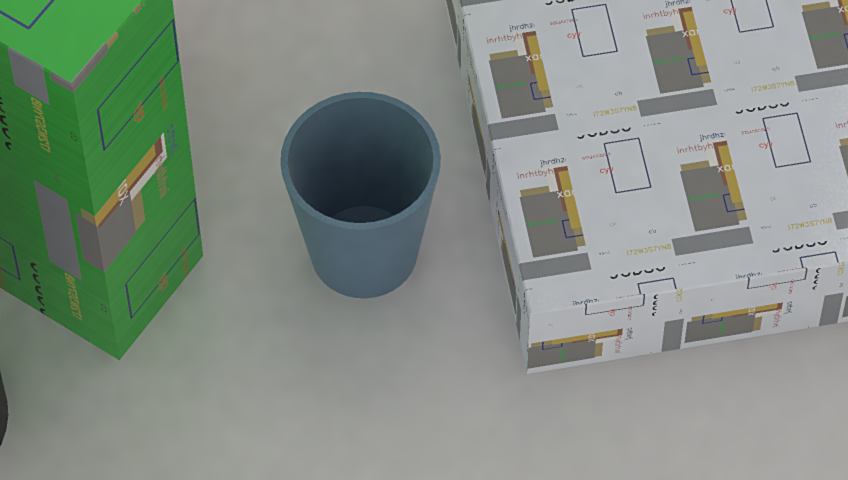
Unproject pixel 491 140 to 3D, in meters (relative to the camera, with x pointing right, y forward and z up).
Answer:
(0.028, 1.461, 0.041)

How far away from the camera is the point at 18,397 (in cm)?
146.2

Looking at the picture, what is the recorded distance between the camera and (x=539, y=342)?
1.44 m

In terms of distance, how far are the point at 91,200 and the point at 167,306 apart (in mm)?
138

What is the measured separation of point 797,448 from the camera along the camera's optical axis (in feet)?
4.75

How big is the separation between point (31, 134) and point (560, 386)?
0.860 ft

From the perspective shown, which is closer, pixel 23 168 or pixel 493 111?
pixel 23 168

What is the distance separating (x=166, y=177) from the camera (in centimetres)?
141.0

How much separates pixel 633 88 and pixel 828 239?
10.7cm

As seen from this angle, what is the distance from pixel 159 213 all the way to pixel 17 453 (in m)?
0.12

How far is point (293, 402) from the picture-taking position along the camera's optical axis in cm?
146.0

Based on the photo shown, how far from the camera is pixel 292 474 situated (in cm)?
144.4

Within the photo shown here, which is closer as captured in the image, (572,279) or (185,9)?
(572,279)

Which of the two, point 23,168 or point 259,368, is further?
point 259,368

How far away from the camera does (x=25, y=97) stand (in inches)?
51.73

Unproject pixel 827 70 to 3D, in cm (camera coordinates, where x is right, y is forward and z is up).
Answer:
(17.0, 147.6, 7.1)

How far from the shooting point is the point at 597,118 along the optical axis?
4.807ft
